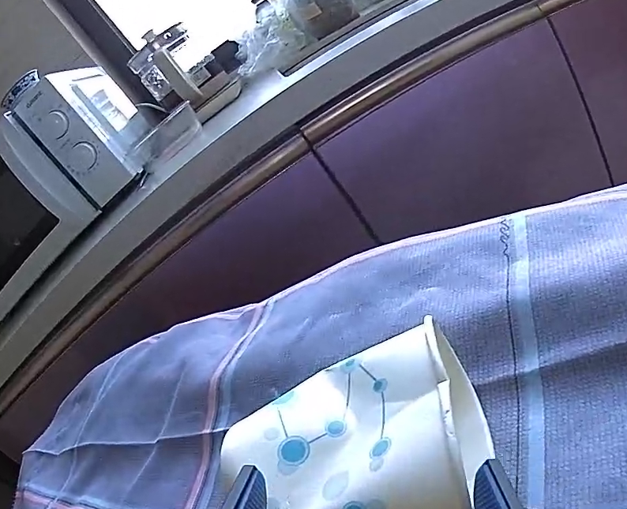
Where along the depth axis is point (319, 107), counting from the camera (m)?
0.550 m from the camera.
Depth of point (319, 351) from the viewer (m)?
Roughly 0.235 m.
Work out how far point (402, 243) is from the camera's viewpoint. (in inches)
It's about 10.2 in away.
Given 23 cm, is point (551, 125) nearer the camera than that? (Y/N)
N.
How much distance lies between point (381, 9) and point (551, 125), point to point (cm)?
It comes to 52.3 cm.
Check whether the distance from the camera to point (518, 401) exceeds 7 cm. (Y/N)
Y.
